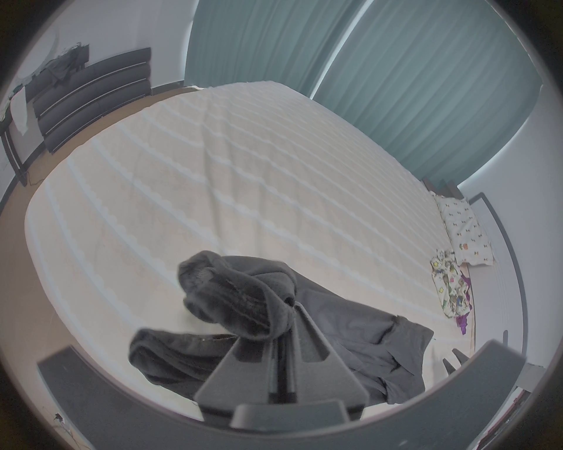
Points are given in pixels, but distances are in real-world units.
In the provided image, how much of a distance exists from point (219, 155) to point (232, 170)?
54 millimetres

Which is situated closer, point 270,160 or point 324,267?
point 324,267

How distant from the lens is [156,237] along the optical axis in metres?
0.176

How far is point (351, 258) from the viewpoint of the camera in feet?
0.960

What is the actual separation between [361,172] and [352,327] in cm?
51.8

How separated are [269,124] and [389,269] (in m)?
0.550

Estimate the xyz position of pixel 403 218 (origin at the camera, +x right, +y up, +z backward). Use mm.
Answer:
(474, 24, -489)

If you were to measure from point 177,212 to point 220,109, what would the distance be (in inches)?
15.64

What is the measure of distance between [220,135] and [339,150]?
0.444 meters

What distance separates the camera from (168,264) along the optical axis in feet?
0.553

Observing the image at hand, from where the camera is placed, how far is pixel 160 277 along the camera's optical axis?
0.517 ft

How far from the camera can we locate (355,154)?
0.594 metres

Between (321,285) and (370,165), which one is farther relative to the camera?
(370,165)

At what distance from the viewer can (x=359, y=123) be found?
1125 mm

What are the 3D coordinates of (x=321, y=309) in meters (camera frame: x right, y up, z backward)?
(0.059, -0.124, -0.201)

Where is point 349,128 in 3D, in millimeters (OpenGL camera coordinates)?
(447, 627, -828)

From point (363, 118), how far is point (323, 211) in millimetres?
1352

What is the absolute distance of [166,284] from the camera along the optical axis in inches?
6.18

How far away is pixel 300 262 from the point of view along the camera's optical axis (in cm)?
24.5

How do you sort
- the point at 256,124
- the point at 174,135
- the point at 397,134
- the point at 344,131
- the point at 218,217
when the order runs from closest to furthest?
the point at 218,217 < the point at 174,135 < the point at 256,124 < the point at 344,131 < the point at 397,134

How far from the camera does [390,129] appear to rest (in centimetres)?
104.2

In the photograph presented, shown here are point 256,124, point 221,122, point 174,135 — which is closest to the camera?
point 174,135

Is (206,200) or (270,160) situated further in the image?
(270,160)
